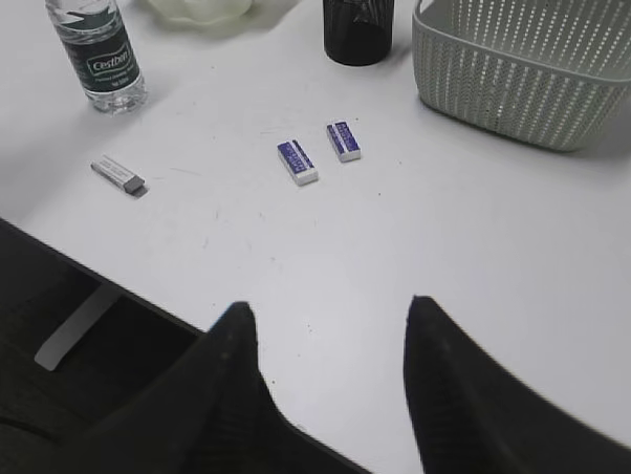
Input: To get to the basket located at (537, 72) in this view, which way must the eraser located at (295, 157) slide, left or right? Format: JSON
Output: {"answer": "right"}
Input: If the gripper has to avoid the basket located at (537, 72), which way should it move vertically in the image, up or down? Format: JSON
Output: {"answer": "down"}
Input: With respect to the picture, does the basket located at (537, 72) head down or up to reach the eraser? Format: JSON
Output: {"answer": "down"}
